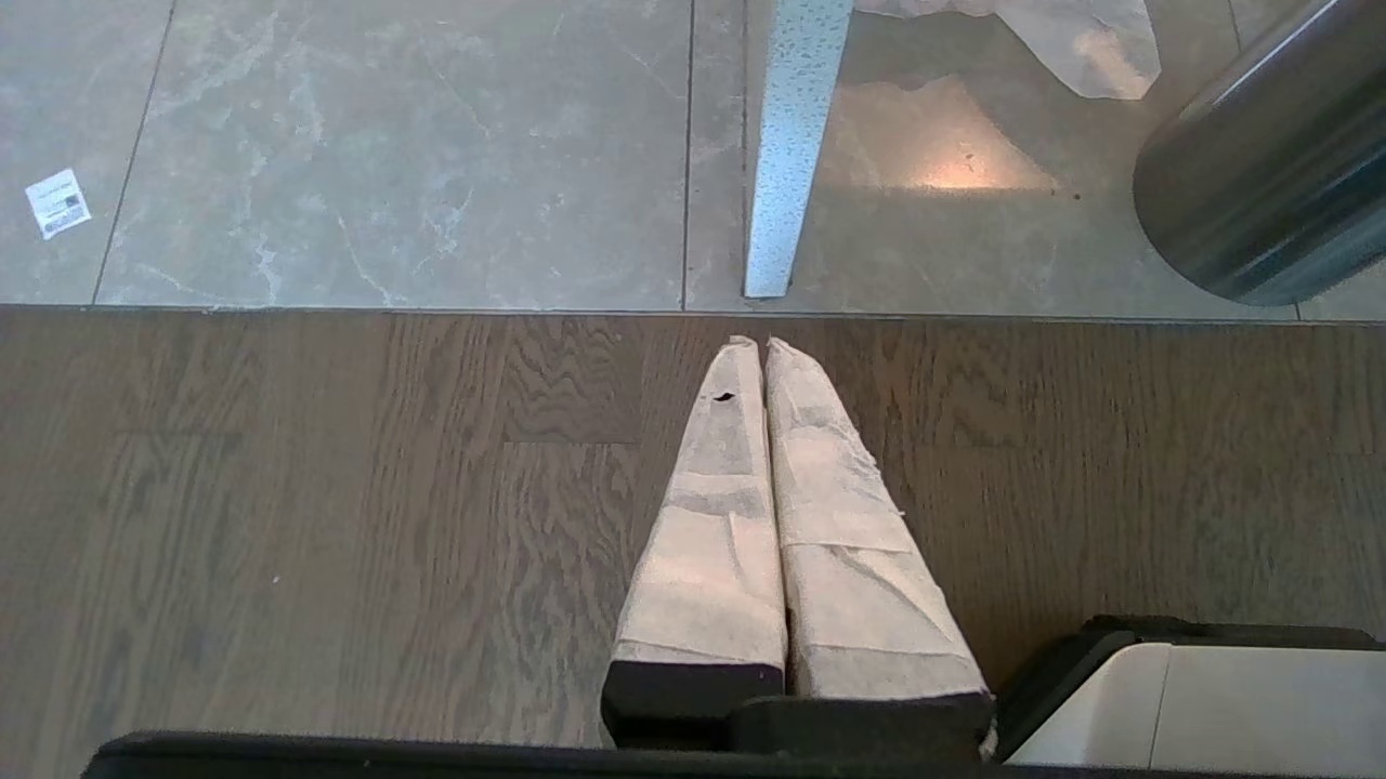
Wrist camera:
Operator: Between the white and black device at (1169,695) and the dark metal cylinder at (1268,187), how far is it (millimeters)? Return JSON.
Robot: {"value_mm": 463}
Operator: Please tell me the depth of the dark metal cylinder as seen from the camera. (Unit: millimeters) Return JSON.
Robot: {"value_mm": 594}
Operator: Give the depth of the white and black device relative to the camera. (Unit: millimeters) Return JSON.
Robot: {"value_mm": 385}
